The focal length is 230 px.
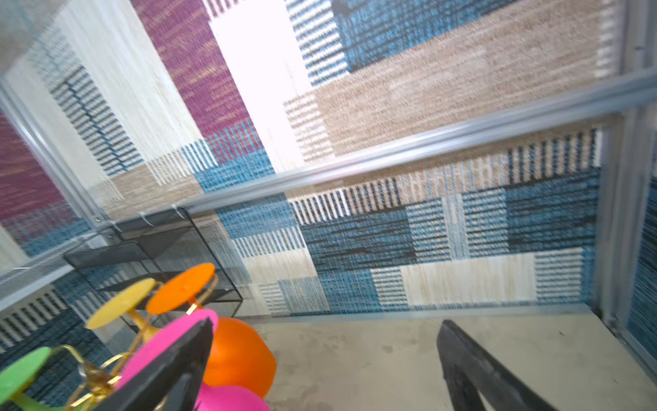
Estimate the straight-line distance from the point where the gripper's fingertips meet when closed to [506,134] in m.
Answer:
0.347

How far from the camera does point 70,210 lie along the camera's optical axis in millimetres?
679

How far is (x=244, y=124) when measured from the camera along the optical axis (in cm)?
47.8

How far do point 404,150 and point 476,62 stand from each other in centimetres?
16.4

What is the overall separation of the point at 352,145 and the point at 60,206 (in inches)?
33.36

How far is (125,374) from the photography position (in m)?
0.183

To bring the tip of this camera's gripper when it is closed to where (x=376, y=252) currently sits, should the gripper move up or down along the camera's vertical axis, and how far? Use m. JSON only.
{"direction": "down", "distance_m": 0.059}

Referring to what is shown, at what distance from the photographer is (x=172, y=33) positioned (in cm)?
42.7

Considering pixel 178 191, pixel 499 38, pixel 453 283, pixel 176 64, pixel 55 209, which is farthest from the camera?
pixel 55 209

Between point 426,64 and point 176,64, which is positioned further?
point 176,64

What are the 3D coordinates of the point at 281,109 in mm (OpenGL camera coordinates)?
(-83, 169, -447)

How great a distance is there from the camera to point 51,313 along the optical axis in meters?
0.608

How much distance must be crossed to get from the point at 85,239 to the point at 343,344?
0.775 meters

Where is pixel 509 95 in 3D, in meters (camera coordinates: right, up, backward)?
(0.285, 0.155, -0.356)

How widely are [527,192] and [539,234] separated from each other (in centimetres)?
8.6

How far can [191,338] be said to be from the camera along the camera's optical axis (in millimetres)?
80

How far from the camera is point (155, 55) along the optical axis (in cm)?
45.4

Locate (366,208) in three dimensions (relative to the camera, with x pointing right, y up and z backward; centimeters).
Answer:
(9.1, -1.1, -50.2)

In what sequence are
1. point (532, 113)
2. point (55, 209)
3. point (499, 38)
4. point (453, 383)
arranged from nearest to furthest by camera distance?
point (453, 383) → point (532, 113) → point (499, 38) → point (55, 209)

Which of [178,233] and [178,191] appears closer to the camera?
[178,233]

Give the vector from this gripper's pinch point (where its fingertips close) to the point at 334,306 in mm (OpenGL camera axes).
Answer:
(27, -218, -545)

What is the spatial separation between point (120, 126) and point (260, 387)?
2.033 ft

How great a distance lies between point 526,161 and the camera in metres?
0.389

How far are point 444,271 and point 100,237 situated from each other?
914mm

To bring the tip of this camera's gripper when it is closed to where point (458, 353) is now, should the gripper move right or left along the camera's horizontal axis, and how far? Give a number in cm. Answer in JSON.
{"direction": "right", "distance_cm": 4.8}

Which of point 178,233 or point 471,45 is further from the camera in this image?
point 178,233

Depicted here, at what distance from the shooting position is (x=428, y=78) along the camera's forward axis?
0.371 m
